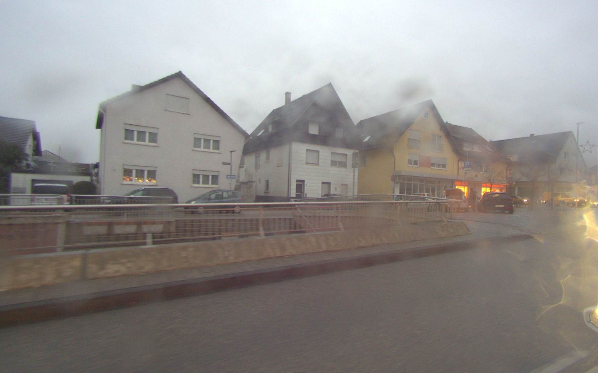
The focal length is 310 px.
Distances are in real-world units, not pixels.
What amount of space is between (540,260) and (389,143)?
3012 centimetres

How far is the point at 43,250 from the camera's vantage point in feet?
34.9

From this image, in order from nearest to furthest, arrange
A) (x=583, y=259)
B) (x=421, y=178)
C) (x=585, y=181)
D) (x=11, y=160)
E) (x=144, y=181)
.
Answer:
(x=583, y=259), (x=144, y=181), (x=11, y=160), (x=421, y=178), (x=585, y=181)

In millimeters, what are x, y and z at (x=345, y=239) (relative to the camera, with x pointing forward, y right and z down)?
(6971, 1012, 1113)

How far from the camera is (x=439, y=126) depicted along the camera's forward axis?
3936cm

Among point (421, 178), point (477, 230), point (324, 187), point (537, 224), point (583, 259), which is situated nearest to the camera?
point (583, 259)

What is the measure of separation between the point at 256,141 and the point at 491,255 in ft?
106

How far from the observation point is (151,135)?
22.7 meters

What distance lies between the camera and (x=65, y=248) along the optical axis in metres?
11.0

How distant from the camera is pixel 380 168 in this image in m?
36.9

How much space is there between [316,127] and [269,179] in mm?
7628

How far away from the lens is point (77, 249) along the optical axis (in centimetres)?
1116

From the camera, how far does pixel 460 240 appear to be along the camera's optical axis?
8173mm

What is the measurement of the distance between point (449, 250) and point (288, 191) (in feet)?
77.0

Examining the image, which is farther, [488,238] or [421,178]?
[421,178]

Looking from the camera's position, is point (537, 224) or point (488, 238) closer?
point (488, 238)

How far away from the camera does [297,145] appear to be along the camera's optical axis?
30613 mm

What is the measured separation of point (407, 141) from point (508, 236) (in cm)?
2873

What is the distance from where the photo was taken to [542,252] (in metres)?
7.42

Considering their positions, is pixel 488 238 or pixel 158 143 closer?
pixel 488 238

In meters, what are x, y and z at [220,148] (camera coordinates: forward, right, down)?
(25.47, -6.73, -3.22)

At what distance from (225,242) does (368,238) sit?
340 inches

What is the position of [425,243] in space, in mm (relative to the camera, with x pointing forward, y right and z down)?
(7495, 3036, 1297)
